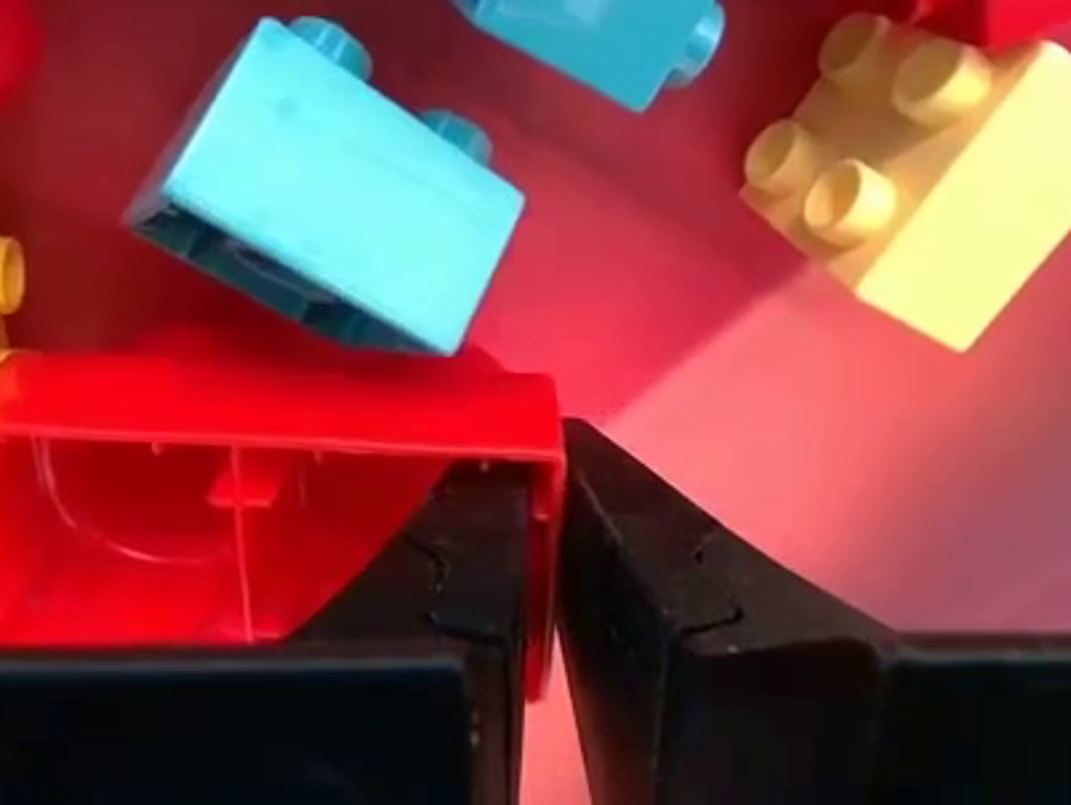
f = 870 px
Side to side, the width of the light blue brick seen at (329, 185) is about 31 mm.
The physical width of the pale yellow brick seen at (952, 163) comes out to 35 mm.
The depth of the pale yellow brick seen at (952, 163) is 91 mm.
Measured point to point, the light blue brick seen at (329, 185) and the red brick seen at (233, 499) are 33 mm apart.
